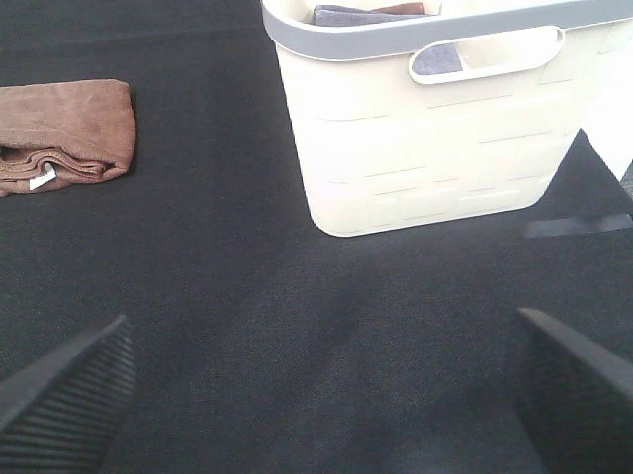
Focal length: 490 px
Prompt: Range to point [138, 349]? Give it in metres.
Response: 0.387 m

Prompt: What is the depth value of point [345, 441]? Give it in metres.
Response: 0.339 m

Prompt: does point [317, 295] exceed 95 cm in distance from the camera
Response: no

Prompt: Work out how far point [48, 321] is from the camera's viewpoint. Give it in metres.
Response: 0.405 m

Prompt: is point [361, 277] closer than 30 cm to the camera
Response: no

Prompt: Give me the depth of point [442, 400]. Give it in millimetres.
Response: 355 mm

